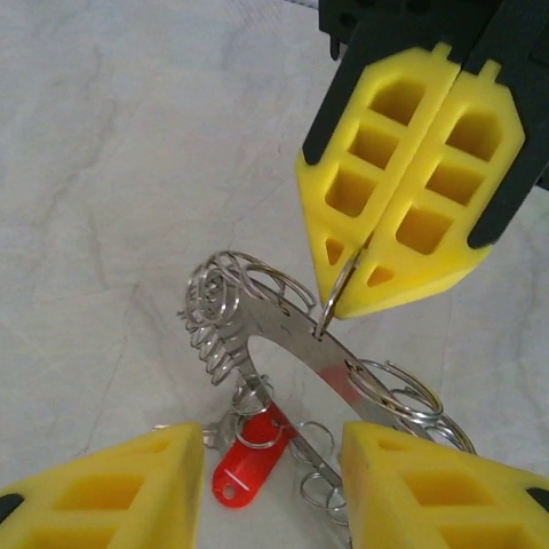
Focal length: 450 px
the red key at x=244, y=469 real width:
2.1cm.
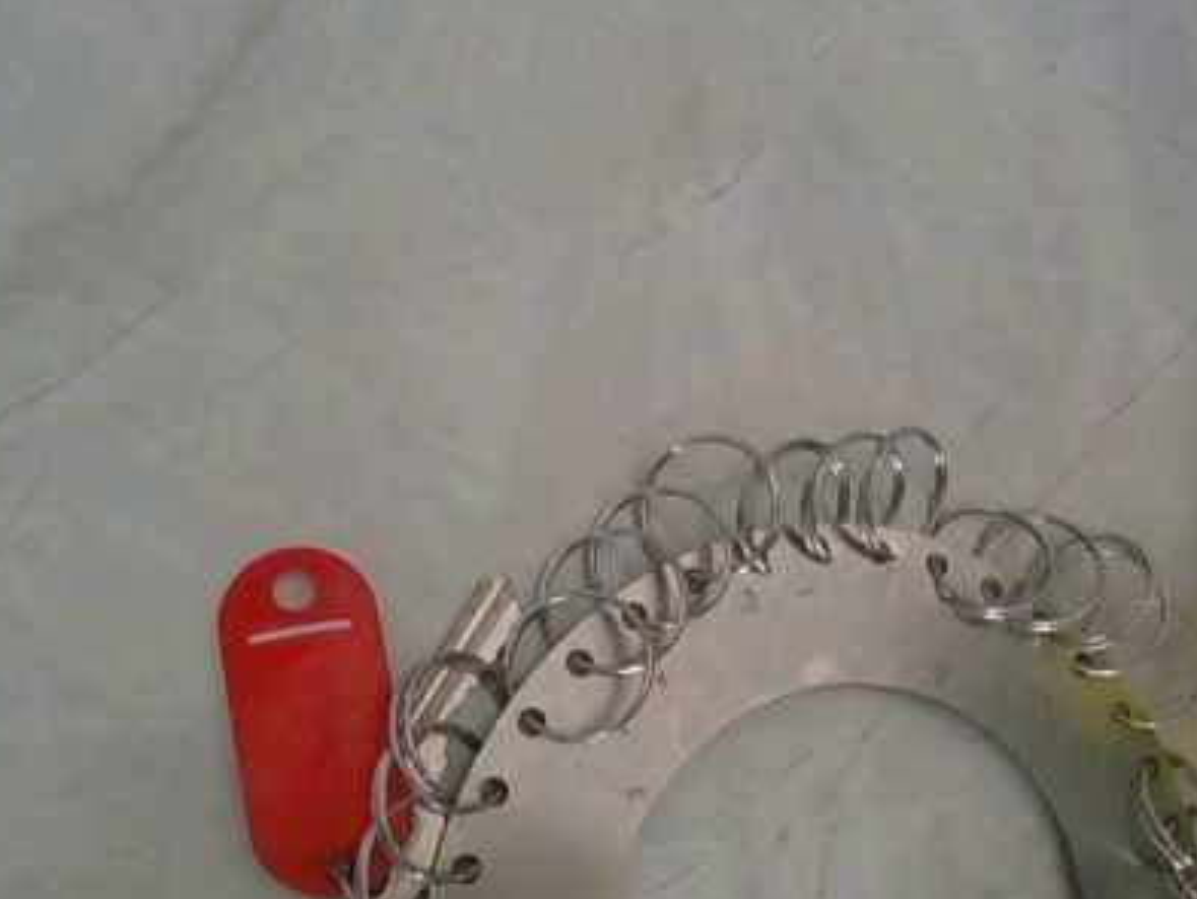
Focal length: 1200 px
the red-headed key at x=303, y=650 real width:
2.1cm.
